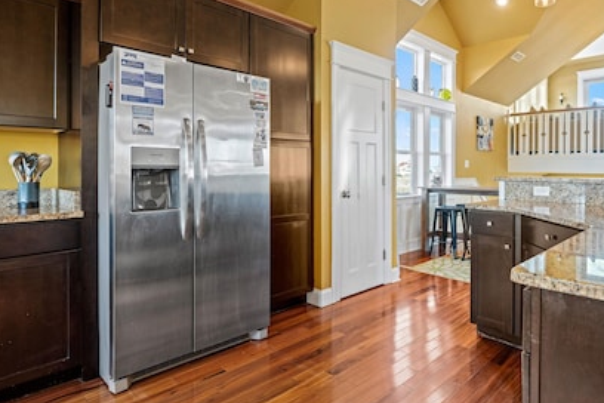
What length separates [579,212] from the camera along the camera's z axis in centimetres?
234

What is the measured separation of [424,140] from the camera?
5907 millimetres

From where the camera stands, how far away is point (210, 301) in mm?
2792

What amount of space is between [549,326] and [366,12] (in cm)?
356

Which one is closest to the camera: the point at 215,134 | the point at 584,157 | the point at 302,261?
the point at 215,134

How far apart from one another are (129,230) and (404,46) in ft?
15.0

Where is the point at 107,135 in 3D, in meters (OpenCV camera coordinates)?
(-1.04, -0.38, 2.42)

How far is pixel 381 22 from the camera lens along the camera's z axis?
157 inches

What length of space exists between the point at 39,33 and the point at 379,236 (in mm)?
3095

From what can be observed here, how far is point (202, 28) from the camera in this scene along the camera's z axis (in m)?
2.92

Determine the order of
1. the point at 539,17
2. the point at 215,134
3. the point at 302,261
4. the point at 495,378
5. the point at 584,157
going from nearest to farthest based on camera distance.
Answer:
1. the point at 495,378
2. the point at 215,134
3. the point at 302,261
4. the point at 539,17
5. the point at 584,157

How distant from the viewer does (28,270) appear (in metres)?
2.49

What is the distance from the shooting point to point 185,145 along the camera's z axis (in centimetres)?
260

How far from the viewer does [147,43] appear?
269cm

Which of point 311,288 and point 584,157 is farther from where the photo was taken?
point 584,157

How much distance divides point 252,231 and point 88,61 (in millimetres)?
1416

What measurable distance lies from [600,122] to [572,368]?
24.0ft

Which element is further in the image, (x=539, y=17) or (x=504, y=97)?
(x=504, y=97)

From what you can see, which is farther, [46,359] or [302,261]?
[302,261]

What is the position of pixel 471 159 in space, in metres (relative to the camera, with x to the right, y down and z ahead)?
(3.02, -0.75, 6.72)

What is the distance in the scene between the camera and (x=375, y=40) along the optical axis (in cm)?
395

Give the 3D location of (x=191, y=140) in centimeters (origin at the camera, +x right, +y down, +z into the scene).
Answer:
(-65, -39, 262)

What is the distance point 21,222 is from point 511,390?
2.79m
